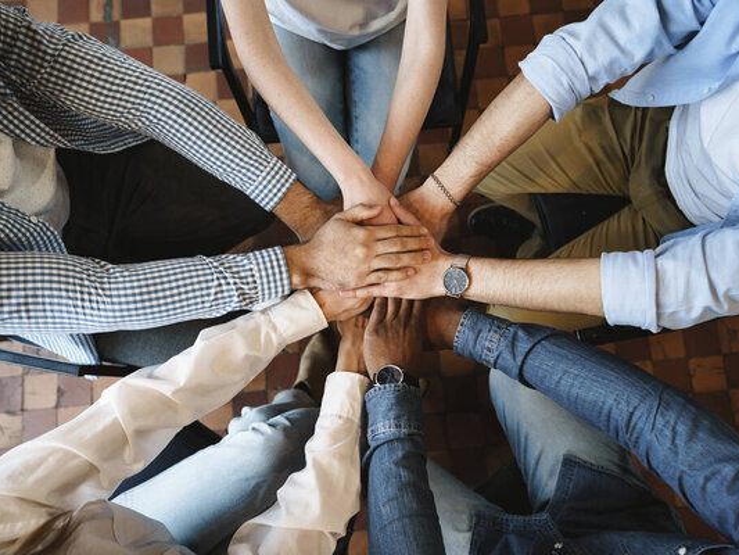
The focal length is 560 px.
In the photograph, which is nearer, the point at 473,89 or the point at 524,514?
the point at 524,514

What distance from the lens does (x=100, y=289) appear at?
1.19 m

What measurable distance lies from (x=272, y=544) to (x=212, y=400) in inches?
13.0

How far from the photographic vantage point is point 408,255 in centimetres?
133

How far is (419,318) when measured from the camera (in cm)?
144

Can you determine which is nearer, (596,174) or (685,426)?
(685,426)

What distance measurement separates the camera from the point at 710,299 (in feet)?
3.65

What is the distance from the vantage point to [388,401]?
122 cm

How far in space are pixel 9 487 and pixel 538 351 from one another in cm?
101

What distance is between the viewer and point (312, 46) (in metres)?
1.55

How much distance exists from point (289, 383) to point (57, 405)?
2.61 ft

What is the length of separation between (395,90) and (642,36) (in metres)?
0.56

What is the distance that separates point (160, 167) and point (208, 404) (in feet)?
2.12

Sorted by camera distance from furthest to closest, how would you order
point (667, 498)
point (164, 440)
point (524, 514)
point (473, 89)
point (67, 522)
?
1. point (473, 89)
2. point (667, 498)
3. point (524, 514)
4. point (164, 440)
5. point (67, 522)

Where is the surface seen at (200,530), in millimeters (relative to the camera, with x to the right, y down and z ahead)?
(-365, 545, 1212)

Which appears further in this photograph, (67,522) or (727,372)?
(727,372)

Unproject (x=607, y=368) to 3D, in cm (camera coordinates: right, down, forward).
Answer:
(49, 19, 116)

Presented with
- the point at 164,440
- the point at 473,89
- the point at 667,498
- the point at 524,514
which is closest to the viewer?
the point at 164,440

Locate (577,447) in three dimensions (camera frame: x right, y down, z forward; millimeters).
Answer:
(466, 381, 1260)

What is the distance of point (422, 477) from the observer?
3.73 feet

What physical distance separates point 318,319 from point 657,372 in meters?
1.27

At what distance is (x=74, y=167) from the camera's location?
4.70ft

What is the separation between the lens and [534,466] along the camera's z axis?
4.30 ft
